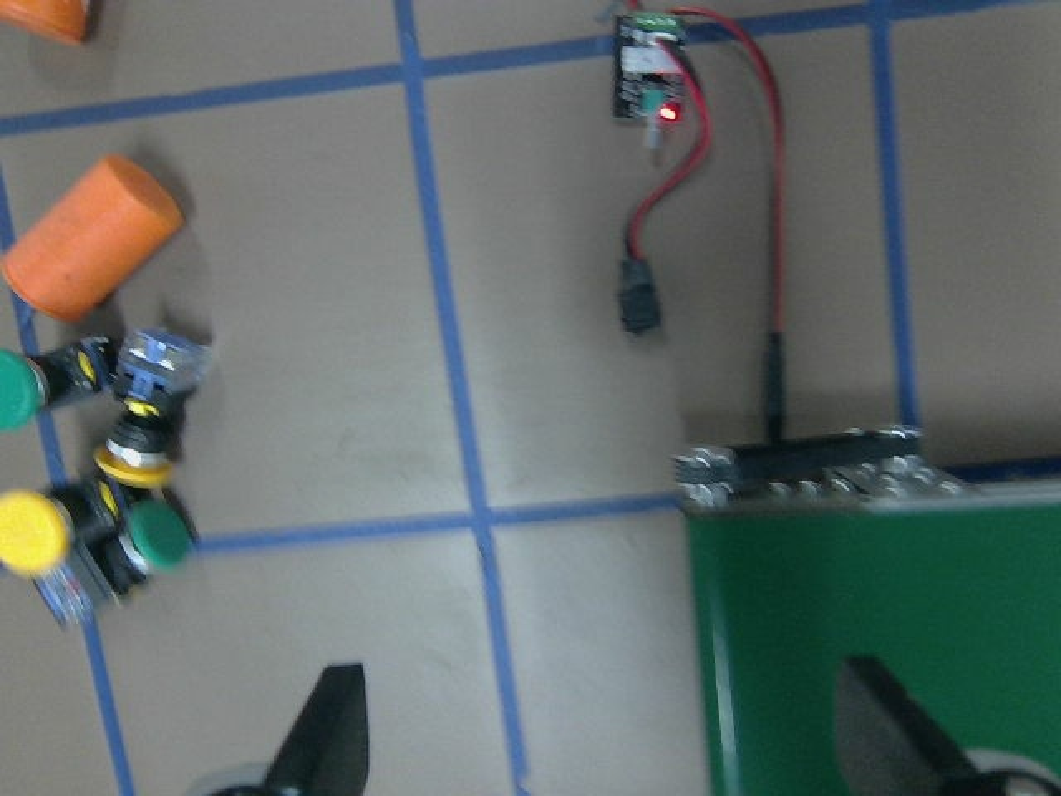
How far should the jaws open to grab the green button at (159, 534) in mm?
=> 28
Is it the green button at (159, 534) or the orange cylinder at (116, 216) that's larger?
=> orange cylinder
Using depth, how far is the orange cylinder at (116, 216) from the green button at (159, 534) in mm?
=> 172
